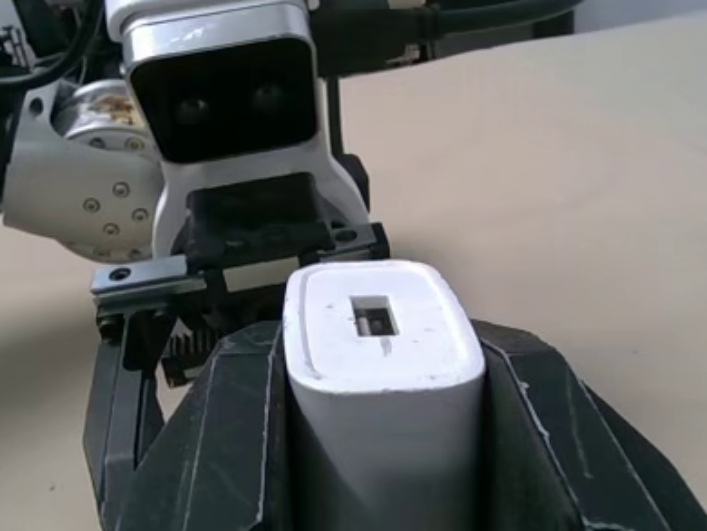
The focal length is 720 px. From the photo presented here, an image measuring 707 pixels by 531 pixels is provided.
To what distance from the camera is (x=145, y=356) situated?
165 mm

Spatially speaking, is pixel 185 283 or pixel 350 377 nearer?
pixel 350 377

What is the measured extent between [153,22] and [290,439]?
106mm

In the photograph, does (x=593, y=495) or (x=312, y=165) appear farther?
(x=312, y=165)

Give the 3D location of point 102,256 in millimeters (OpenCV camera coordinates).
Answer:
(-95, -3, 266)

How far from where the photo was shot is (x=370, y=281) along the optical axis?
93 millimetres

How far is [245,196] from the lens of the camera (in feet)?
0.60

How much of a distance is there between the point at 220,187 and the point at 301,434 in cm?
12.0

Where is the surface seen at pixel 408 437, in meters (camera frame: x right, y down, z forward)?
(0.006, 0.018, 0.075)

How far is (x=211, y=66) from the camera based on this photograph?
0.497 feet

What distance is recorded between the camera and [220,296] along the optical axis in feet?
0.56

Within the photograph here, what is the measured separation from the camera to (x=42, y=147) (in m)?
0.24

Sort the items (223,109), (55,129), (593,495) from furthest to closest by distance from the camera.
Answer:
(55,129) → (223,109) → (593,495)

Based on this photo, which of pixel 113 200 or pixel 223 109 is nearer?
pixel 223 109

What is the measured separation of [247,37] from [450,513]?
10.6 centimetres

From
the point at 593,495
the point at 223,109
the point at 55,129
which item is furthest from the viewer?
the point at 55,129

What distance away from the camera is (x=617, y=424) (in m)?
0.07

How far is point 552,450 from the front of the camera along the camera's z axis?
0.214 feet

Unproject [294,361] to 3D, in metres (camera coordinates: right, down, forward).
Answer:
(-0.006, 0.010, 0.077)

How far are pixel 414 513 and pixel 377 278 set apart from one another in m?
0.03

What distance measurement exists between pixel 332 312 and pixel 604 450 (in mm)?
34

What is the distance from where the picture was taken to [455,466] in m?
0.08

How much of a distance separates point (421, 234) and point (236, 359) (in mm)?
279
